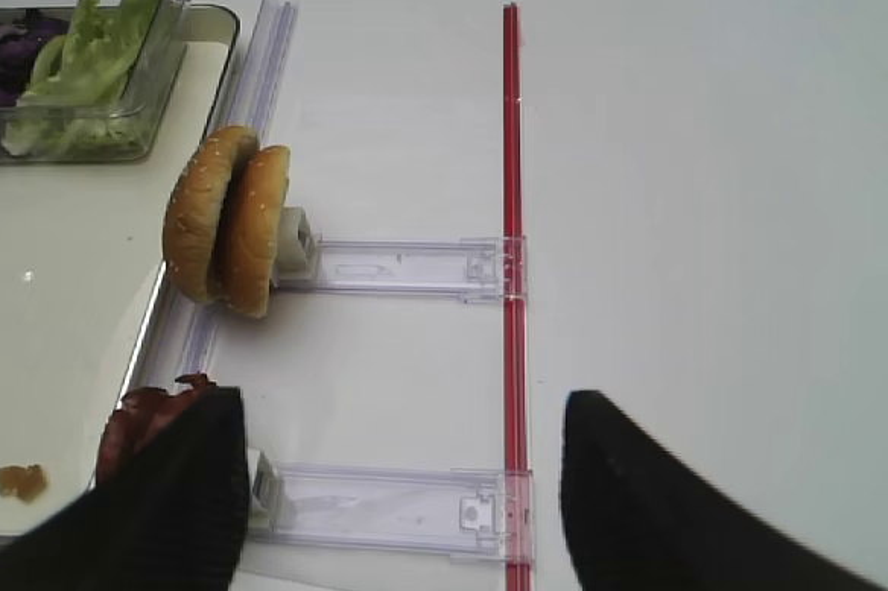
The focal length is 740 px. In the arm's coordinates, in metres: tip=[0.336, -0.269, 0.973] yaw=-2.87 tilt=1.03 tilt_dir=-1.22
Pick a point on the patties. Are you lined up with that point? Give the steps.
Patties: at (145, 424)
Going straight down, the gripper lands: below the picture
Offset right in the picture ≈ -0.124 m
Offset up in the picture ≈ 0.077 m
Picture right, in the arm's axes = (cos(yaw), sin(yaw)) = (cos(-2.87), sin(-2.87)) = (-0.963, -0.268)
Picture up, in the arm's axes = (-sin(yaw), cos(yaw)) = (0.268, -0.963)
Move = offset right × picture right + offset up × picture up = -0.124 × (-0.963, -0.268) + 0.077 × (0.268, -0.963) = (0.140, -0.041) m
New position = tip + move = (0.336, -0.269) + (0.140, -0.041) = (0.476, -0.310) m
Length of the move = √(0.140² + (-0.041)²) = 0.146 m
Lined up (within 0.02 m)? 0.146 ≥ 0.02, so no
